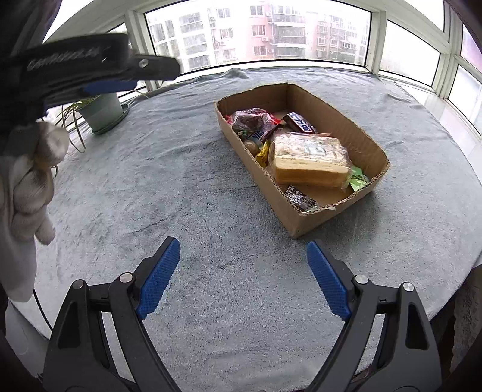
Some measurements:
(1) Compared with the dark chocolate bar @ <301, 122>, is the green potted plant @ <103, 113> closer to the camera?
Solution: No
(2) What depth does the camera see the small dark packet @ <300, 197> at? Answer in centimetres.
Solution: About 22.4 cm
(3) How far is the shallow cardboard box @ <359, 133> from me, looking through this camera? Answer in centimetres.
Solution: About 23.2 cm
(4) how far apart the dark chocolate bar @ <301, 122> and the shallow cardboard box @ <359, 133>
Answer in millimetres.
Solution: About 104 mm
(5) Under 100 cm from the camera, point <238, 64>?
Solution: Yes
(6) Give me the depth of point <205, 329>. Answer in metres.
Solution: About 0.159 m
